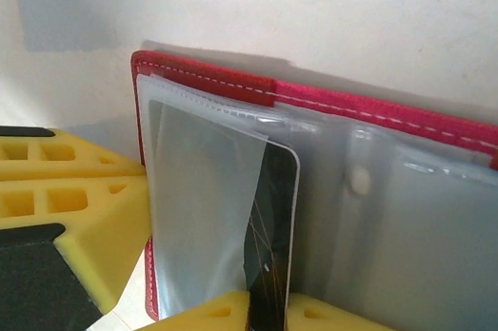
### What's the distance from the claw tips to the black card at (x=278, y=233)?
approximately 0.027 m

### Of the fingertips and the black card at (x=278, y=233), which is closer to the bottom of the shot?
the fingertips

